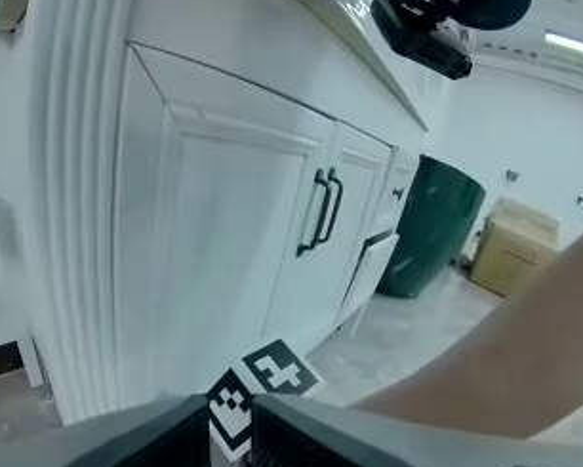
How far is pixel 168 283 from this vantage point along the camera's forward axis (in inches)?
9.21

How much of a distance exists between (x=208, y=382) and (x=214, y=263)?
18.7cm

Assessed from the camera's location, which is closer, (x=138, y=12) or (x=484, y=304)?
(x=138, y=12)

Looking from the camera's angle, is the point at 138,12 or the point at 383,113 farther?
the point at 383,113

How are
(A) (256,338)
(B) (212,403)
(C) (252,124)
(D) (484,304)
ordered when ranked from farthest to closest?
(D) (484,304) → (A) (256,338) → (C) (252,124) → (B) (212,403)

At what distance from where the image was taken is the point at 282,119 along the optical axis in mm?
294

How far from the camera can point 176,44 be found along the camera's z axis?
16.7 centimetres

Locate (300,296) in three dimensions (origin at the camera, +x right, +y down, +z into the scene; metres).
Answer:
(0.016, 0.109, 0.496)

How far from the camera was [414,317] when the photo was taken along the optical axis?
4.439ft

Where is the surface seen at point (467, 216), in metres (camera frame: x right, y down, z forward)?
(0.758, -0.082, 1.194)

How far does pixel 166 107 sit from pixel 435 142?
4.571 m

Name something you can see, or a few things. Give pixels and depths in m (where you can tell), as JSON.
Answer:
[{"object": "green bin", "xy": [427, 223], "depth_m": 1.228}, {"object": "cardboard box", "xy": [513, 250]}]

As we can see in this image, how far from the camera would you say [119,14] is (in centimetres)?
12.8

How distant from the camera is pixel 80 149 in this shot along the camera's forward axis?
0.139 meters

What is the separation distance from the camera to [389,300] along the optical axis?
4.733 feet

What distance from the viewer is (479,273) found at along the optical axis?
2104mm

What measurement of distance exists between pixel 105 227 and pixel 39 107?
8.7 cm

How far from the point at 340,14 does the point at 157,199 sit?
26.9 cm
